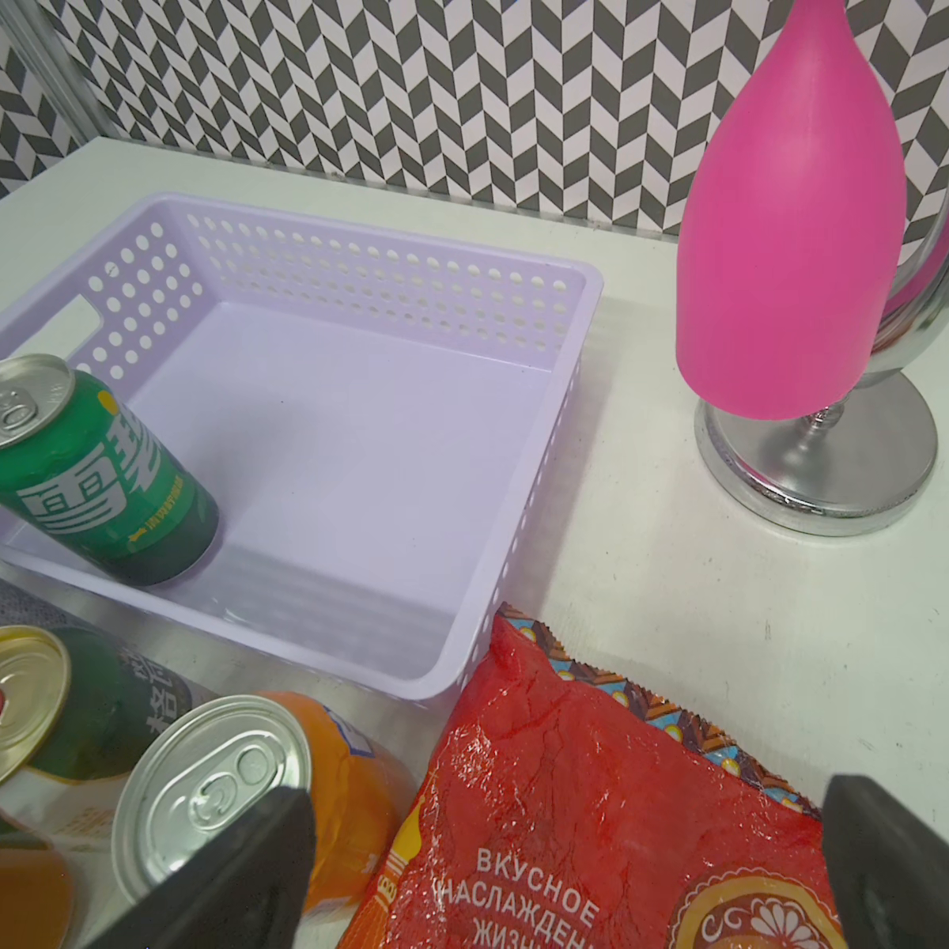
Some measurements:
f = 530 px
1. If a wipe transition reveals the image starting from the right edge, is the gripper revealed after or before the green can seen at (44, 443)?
before
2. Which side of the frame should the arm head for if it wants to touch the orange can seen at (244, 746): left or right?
left
